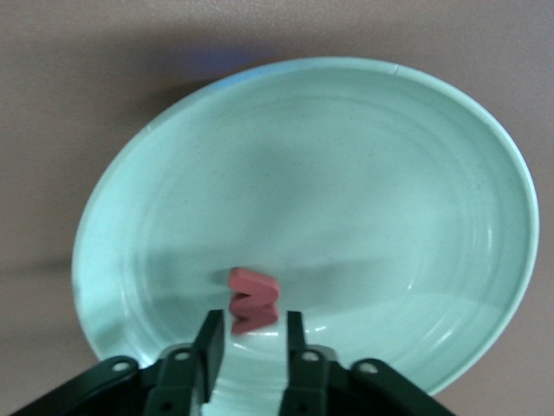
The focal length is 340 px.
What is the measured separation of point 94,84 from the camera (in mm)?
126

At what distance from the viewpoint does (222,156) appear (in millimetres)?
136

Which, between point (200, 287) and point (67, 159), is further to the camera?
point (200, 287)

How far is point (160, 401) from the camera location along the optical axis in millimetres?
89

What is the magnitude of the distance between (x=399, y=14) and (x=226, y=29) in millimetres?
65

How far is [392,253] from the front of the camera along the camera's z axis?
16.5cm

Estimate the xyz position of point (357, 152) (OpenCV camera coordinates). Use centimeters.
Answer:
(3.3, -2.4, 14.1)

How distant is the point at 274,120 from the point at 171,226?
0.065 m

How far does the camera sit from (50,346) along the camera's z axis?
17.9 cm

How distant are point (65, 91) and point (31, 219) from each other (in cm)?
6.1

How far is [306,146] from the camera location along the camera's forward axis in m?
0.138

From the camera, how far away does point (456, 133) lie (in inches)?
5.15

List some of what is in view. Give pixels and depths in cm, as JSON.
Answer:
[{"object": "green plate", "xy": [415, 199], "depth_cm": 15.3}]

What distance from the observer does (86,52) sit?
4.76 inches

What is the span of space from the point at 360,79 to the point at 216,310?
117mm

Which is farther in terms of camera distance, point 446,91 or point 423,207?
point 423,207

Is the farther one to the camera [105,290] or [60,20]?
[105,290]

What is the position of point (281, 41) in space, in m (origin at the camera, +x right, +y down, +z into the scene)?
(0.001, -0.063, 0.125)
